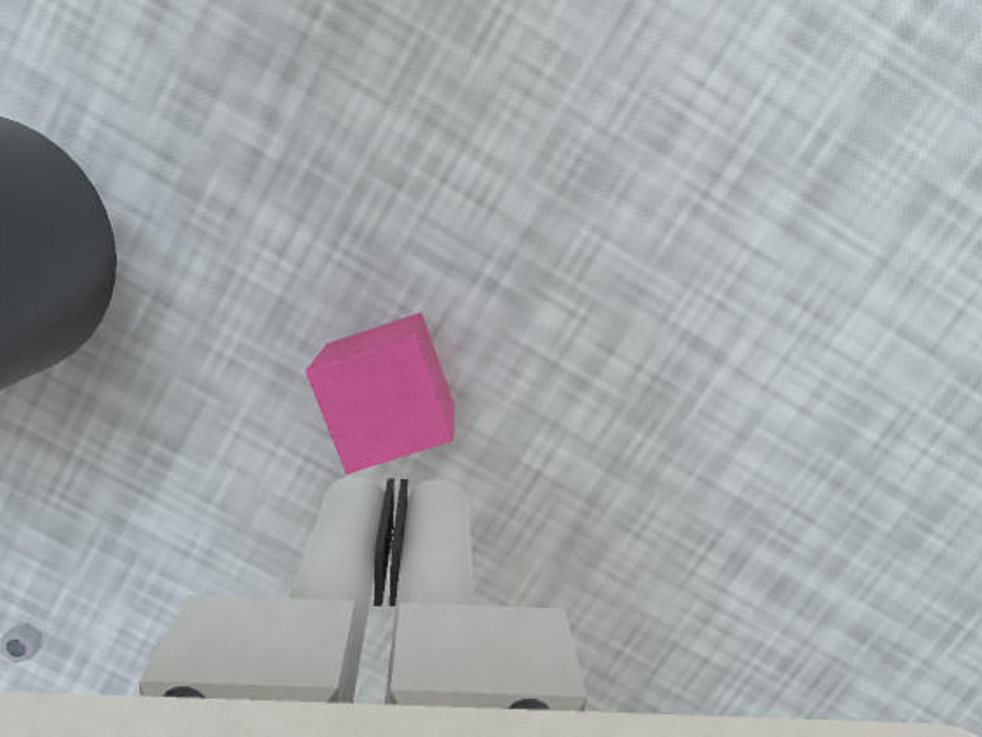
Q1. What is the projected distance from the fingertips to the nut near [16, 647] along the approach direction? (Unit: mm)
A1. 68mm

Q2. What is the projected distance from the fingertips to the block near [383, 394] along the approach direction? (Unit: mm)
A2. 45mm

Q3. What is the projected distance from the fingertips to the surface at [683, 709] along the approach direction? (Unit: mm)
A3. 67mm

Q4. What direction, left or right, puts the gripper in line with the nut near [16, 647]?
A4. left

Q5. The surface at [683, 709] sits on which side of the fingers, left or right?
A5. right

